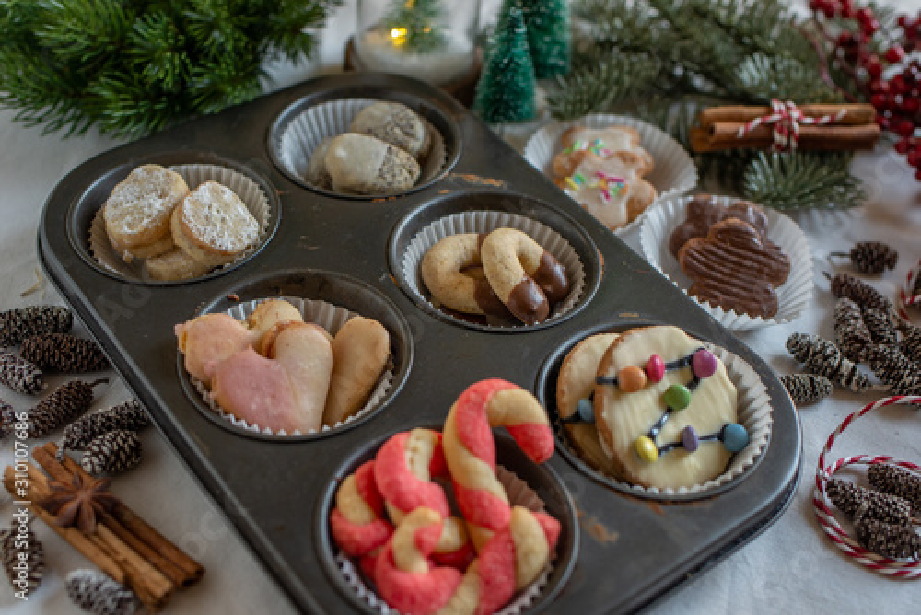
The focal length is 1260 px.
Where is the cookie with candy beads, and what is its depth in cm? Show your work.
Position in the image: (665, 409)
Edges: (630, 330), (700, 483)
Apparent span = √((700 − 630)² + (483 − 330)²) = 168 px
True span ≈ 5.5 cm
Depth = focal length × true span / apparent span = 1260 × 5.5 / 168 = 41.2 cm
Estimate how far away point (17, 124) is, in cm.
56.1
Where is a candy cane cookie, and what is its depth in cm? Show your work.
Position in the image: (481, 450)
Edges: (474, 544), (503, 380)
Apparent span = √((503 − 474)² + (544 − 380)²) = 167 px
True span ≈ 5.1 cm
Depth = focal length × true span / apparent span = 1260 × 5.1 / 167 = 38.5 cm
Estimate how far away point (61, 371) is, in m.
0.456
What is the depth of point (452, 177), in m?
0.497
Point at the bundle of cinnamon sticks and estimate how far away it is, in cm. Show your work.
Position in the image: (811, 135)
Edges: (691, 129), (879, 127)
Apparent span = √((879 − 691)² + (129 − 127)²) = 188 px
True span ≈ 8.2 cm
Depth = focal length × true span / apparent span = 1260 × 8.2 / 188 = 55.0 cm
